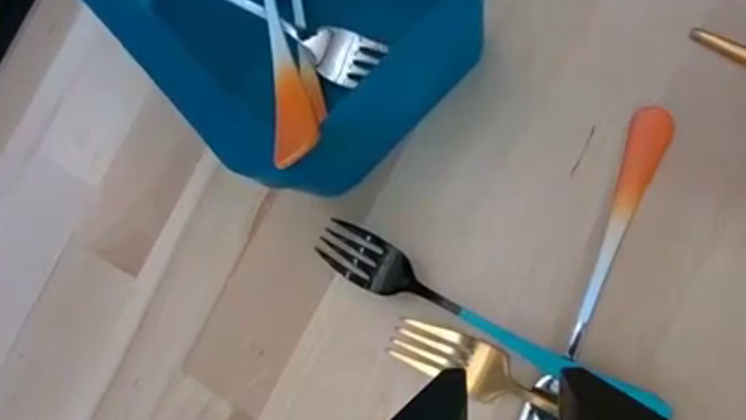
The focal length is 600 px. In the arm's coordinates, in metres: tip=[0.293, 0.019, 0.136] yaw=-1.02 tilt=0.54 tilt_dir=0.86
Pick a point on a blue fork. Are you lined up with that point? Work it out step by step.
Blue fork: pixel (503, 337)
Going straight down, the gripper lands at: (544, 389)
Gap right in the picture ≈ -0.016 m
Gap up in the picture ≈ 0.022 m
Picture right, in the arm's axes = (cos(yaw), sin(yaw)) = (cos(-1.02), sin(-1.02)) = (0.523, -0.852)
Picture up, in the arm's axes = (-sin(yaw), cos(yaw)) = (0.852, 0.523)
Move = gap right × picture right + gap up × picture up = -0.016 × (0.523, -0.852) + 0.022 × (0.852, 0.523) = (0.010, 0.025) m
Goal = tip + move = (0.293, 0.019) + (0.010, 0.025) = (0.303, 0.044) m
Length of the move = √(0.010² + 0.025²) = 0.027 m
Lined up (within 0.02 m)? 0.027 ≥ 0.02, so no
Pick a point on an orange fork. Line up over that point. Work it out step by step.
Orange fork: pixel (609, 264)
Going straight down, the gripper lands at: (544, 389)
Gap right in the picture ≈ 0.029 m
Gap up in the picture ≈ 0.051 m
Picture right, in the arm's axes = (cos(yaw), sin(yaw)) = (cos(-1.02), sin(-1.02)) = (0.523, -0.852)
Picture up, in the arm's axes = (-sin(yaw), cos(yaw)) = (0.852, 0.523)
Move = gap right × picture right + gap up × picture up = 0.029 × (0.523, -0.852) + 0.051 × (0.852, 0.523) = (0.059, 0.002) m
Goal = tip + move = (0.293, 0.019) + (0.059, 0.002) = (0.352, 0.021) m
Length of the move = √(0.059² + 0.002²) = 0.059 m
Lined up to begin with (within 0.02 m)? 0.059 ≥ 0.02, so no
